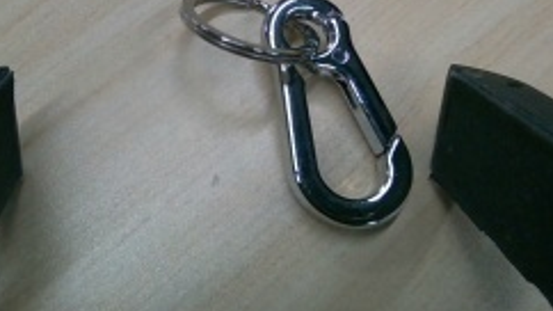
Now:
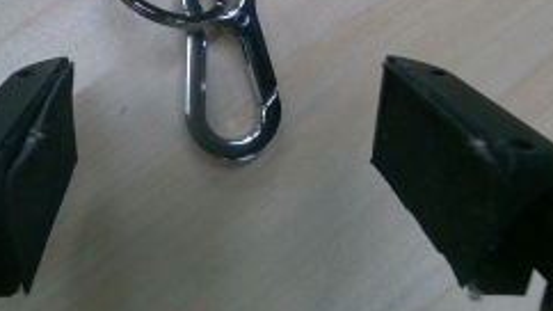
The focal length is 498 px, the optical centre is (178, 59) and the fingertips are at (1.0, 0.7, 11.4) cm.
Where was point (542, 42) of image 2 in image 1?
out of view
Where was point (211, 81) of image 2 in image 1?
[317, 134]
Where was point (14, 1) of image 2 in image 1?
[82, 69]
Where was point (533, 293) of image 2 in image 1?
out of view
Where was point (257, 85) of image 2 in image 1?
[372, 132]
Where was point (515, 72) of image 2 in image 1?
out of view
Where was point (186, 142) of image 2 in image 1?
[298, 211]
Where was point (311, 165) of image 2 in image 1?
[462, 230]
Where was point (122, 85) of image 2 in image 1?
[210, 150]
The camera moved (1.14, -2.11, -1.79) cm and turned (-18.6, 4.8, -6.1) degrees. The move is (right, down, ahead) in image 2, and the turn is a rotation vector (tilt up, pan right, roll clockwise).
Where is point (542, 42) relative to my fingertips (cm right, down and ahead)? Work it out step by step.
In image 1: out of view, so can't triangulate
Depth ≈ 13.7 cm
Right of the camera = (x − centre x) × depth ÷ focal length = (542 − 178) × 13.7 ÷ 498 = 10.0 cm
Down from the camera = (y − centre y) × depth ÷ focal length = (42 − 59) × 13.7 ÷ 498 = -0.5 cm
From the fingertips = (right, down, depth) − fingertips = (10.0, -0.5, 13.7) − (1.0, 0.7, 11.4) = (9.0, -1.2, 2.3) cm
Between the fingers? no
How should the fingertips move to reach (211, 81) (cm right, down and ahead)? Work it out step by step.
In image 1: (317, 134)
Lens distortion: small
With the camera's turn undone = (317, 134) rotated by (18.6, -4.8, 6.1) degrees = (273, -17)
Shift in y = -17 − 81 = -98 px
Pixels from centre = -17 − 59 = -76 px
Depth = (focal length × move down − pixels from centre × move ahead) ÷ shift = (498 × (-2.11) − (-76) × (-1.79)) ÷ (-98) = (-1050.78 − 136.04) ÷ (-98) = -1186.82 ÷ (-98) = 12.1 cm
Right of the camera = (x − centre x) × depth ÷ focal length = (211 − 178) × 12.1 ÷ 498 = 0.8 cm
Down from the camera = (y − centre y) × depth ÷ focal length = (81 − 59) × 12.1 ÷ 498 = 0.5 cm
From the fingertips = (right, down, depth) − fingertips = (0.8, 0.5, 12.1) − (1.0, 0.7, 11.4) = (-0.2, -0.2, 0.7) cm
Between the fingers? maybe
